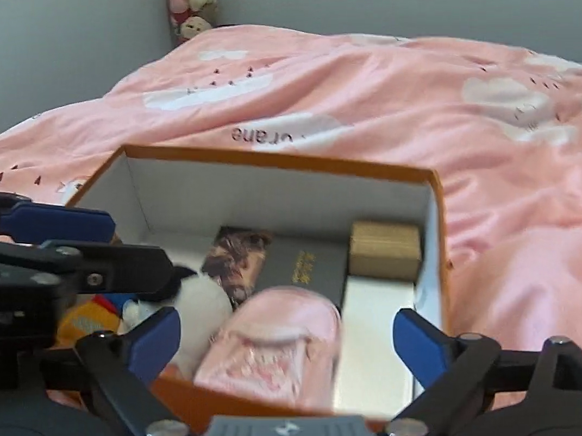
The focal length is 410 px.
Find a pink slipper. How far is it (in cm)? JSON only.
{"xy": [276, 347], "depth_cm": 25.9}
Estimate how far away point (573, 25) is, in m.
1.422
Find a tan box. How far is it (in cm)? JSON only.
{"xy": [385, 246], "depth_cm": 32.6}
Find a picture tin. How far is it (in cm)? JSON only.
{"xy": [238, 258], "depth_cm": 37.2}
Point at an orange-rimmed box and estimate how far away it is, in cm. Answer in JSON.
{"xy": [285, 158], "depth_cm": 34.0}
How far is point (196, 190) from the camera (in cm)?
38.8
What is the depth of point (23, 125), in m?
0.575
